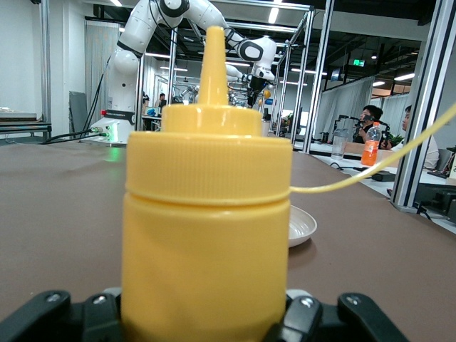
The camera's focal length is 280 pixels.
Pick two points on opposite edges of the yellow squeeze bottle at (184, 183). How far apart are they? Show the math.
Actual size ≈ 5.3 cm
Edge pixels: (127, 182), (288, 187)
Size in the image = √((288 − 127)² + (187 − 182)²) = 161 px
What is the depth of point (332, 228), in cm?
49.3
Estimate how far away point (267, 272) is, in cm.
8.7
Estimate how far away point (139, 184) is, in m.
0.084
